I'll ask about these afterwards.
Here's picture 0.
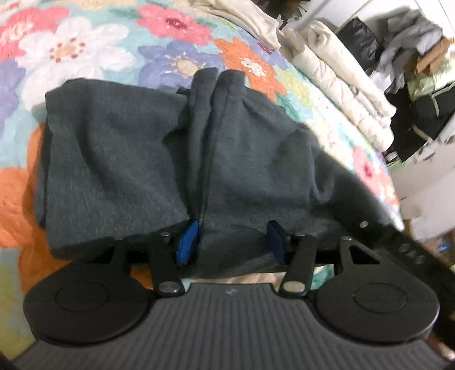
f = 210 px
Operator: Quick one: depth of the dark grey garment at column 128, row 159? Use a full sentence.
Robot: From the viewpoint of this photo, the dark grey garment at column 128, row 159 is 13.4 cm away.
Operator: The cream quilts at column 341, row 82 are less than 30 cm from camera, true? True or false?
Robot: False.
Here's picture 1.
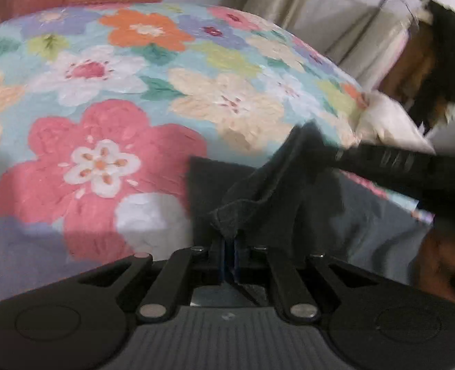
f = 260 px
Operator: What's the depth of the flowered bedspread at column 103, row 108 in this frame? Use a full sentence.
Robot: The image puts the flowered bedspread at column 103, row 108 at a depth of 21.1 cm.
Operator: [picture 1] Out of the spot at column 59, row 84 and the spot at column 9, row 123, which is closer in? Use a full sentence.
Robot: Between the spot at column 59, row 84 and the spot at column 9, row 123, the one more in the foreground is the spot at column 9, row 123.
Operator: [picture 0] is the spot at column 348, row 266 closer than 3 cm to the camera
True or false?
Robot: False.
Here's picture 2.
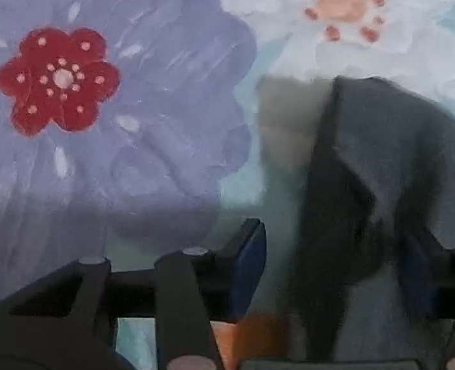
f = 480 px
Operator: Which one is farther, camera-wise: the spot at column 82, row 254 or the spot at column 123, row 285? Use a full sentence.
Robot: Depth comparison of the spot at column 82, row 254 and the spot at column 123, row 285: the farther is the spot at column 82, row 254.
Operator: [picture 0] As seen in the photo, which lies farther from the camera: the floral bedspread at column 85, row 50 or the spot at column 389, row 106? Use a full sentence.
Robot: From the camera's viewpoint, the farther of the floral bedspread at column 85, row 50 and the spot at column 389, row 106 is the spot at column 389, row 106.
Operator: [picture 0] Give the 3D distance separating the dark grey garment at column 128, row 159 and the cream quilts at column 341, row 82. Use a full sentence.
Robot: The estimated distance from the cream quilts at column 341, row 82 to the dark grey garment at column 128, row 159 is 64.2 cm.
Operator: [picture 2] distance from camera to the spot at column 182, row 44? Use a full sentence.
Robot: The spot at column 182, row 44 has a depth from the camera of 18.8 cm.
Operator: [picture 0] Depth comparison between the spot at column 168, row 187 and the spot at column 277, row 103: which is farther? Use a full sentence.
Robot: Measured from the camera, the farther of the spot at column 168, row 187 and the spot at column 277, row 103 is the spot at column 277, row 103.
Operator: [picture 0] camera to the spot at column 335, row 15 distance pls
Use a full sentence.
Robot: The camera's distance to the spot at column 335, row 15 comes out to 102.4 cm.
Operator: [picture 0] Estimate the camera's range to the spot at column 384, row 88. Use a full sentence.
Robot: The spot at column 384, row 88 has a depth from the camera of 110.1 cm.
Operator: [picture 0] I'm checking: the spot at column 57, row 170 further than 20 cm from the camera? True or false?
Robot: False.
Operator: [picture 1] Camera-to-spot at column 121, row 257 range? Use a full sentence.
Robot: Looking through the camera, the spot at column 121, row 257 is about 14.7 cm away.
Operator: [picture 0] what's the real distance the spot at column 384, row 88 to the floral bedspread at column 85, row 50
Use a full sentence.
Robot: distance from the spot at column 384, row 88 to the floral bedspread at column 85, row 50 is roughly 162.8 cm
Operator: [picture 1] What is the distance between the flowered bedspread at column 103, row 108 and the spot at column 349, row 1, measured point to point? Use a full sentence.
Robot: The estimated distance from the spot at column 349, row 1 to the flowered bedspread at column 103, row 108 is 140.8 cm.
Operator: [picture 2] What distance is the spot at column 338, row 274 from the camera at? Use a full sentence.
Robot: From where the picture was taken, the spot at column 338, row 274 is about 15.3 cm away.
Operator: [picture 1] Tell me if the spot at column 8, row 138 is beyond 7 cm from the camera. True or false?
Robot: True.
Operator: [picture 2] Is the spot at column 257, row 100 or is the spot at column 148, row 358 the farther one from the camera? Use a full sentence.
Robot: Checking the spot at column 257, row 100 against the spot at column 148, row 358, the farther from the camera turns out to be the spot at column 257, row 100.
